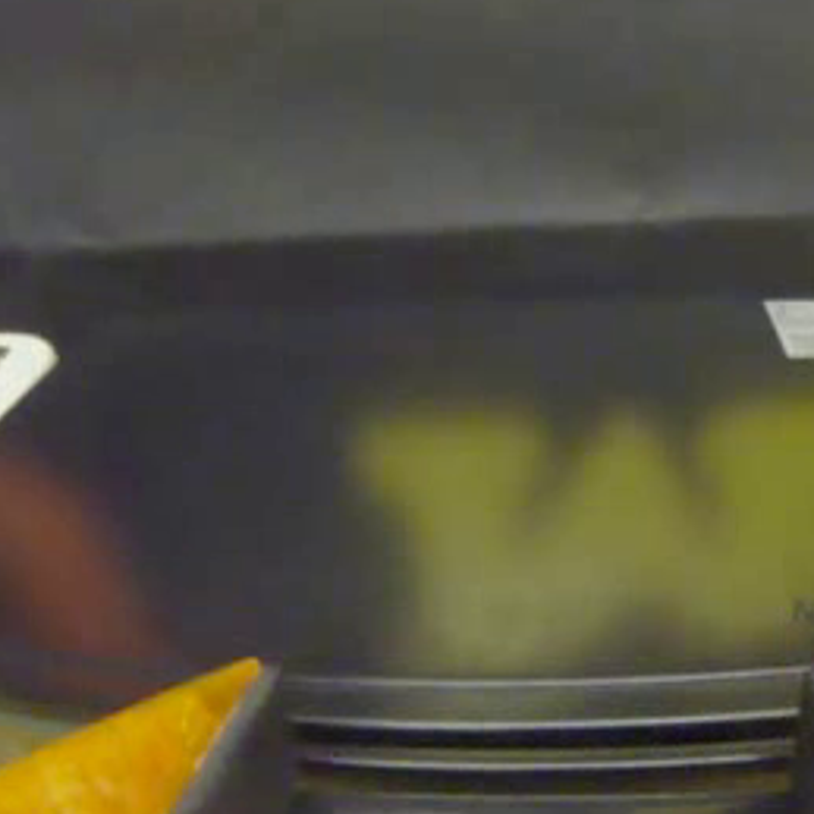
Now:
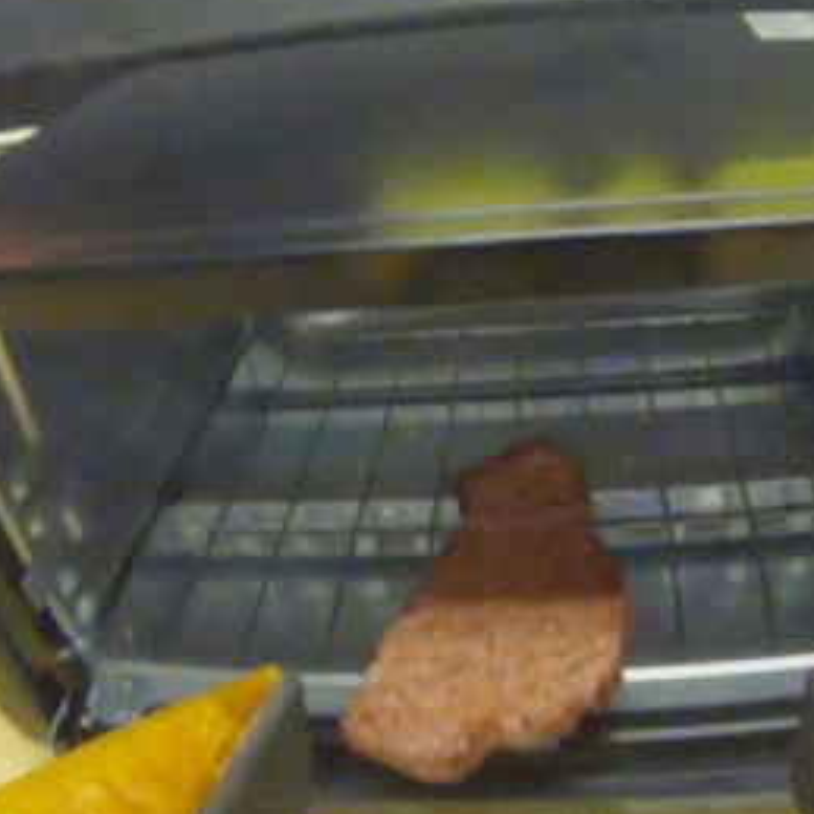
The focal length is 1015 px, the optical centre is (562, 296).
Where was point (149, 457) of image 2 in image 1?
hidden
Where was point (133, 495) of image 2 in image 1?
hidden
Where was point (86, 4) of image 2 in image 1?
[59, 184]
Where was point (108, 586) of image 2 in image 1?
out of view
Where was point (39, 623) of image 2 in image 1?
out of view
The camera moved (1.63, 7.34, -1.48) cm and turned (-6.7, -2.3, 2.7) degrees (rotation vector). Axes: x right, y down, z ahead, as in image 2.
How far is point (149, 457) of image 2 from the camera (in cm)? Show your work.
In image 1: hidden, so can't triangulate
Estimated depth ≈ 30.2 cm
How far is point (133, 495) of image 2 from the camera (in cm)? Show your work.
In image 1: hidden, so can't triangulate
Estimated depth ≈ 28.7 cm
